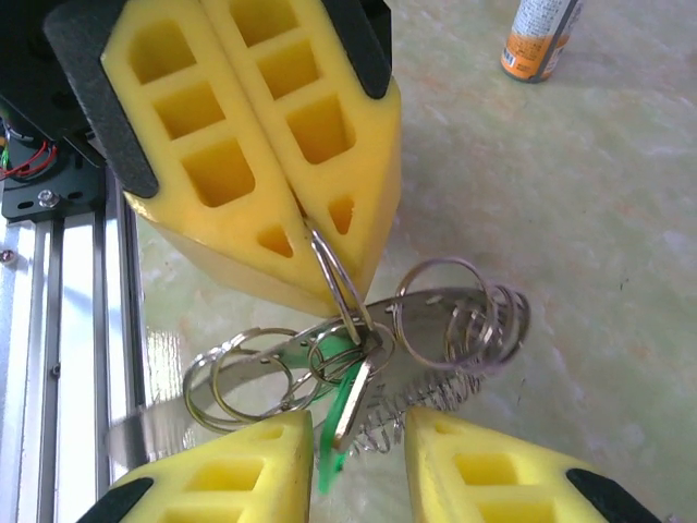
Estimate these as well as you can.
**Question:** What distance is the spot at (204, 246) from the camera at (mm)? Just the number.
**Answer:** 71

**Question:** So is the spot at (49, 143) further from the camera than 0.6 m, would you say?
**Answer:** No

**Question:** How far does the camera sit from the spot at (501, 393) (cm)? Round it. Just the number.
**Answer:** 27

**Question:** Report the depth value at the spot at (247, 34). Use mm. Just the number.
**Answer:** 78

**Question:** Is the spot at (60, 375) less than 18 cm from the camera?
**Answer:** No

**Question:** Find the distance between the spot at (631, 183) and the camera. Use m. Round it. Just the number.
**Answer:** 0.36

